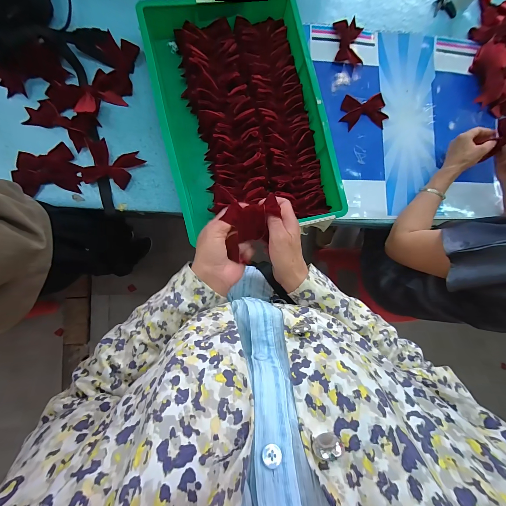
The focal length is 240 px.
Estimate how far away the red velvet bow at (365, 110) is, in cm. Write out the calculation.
Opposite edges: (340, 118), (388, 118)
Real size: about 13.3 cm
Apparent size = 388 - 340 = 48 px
Distance = focal length * real size / apparent size = 240 * 13.3 / 48 = 66.5 cm
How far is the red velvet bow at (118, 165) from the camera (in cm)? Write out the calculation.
Opposite edges: (88, 146), (145, 163)
Real size: about 14.1 cm
Apparent size = sqrt((145 - 88)^2 + (163 - 146)^2) = 59 px
Distance = focal length * real size / apparent size = 240 * 14.1 / 59 = 57.4 cm
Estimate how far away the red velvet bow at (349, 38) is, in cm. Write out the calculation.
Opposite edges: (354, 17), (356, 65)
Real size: about 13.5 cm
Apparent size = sqrt((356 - 354)^2 + (65 - 17)^2) = 48 px
Distance = focal length * real size / apparent size = 240 * 13.5 / 48 = 67.5 cm
